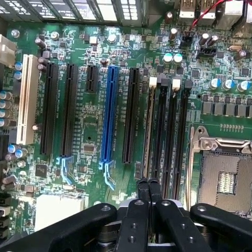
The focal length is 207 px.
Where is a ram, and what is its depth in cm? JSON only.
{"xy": [147, 130], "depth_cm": 19.7}
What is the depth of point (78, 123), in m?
0.206
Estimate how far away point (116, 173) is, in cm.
20.3
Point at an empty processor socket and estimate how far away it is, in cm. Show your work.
Pixel: (229, 181)
Edges: (201, 179), (251, 184)
Size in the image = √((251 - 201)² + (184 - 179)²) = 50 px
Physical size ≈ 4.7 cm
Distance = focal length × physical size / size in the image = 207 × 4.7 / 50 = 19.5 cm
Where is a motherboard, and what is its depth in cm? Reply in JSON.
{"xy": [89, 121], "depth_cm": 20.5}
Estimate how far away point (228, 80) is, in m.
0.186
